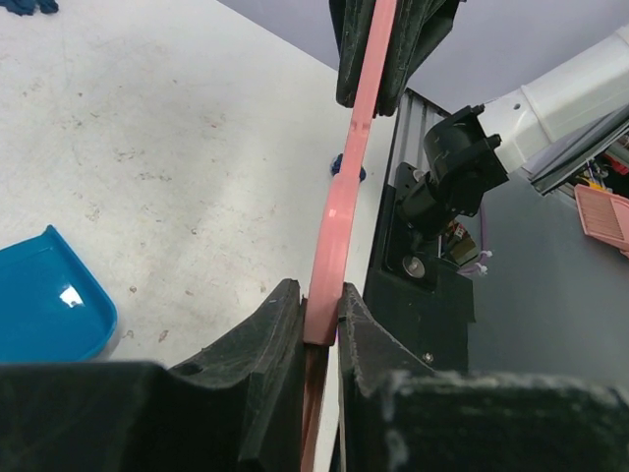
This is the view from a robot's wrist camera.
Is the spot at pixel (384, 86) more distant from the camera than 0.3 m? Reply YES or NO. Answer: NO
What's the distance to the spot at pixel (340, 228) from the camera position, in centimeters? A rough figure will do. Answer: approx. 13 cm
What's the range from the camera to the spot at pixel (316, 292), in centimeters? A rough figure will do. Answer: approx. 13 cm
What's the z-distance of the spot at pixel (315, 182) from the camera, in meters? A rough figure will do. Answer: approx. 0.50 m
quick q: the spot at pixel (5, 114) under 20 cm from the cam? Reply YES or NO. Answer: NO
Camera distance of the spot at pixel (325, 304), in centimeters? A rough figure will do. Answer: approx. 12 cm
